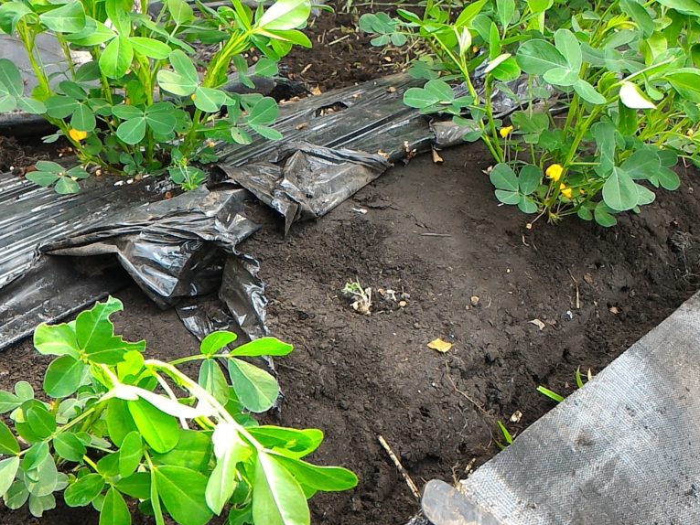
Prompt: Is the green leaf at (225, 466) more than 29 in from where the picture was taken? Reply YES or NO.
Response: NO.

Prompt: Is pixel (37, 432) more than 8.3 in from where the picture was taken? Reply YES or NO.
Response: YES.

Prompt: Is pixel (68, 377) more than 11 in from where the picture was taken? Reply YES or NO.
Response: YES.

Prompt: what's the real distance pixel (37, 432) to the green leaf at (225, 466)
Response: Roughly 6.4 in.

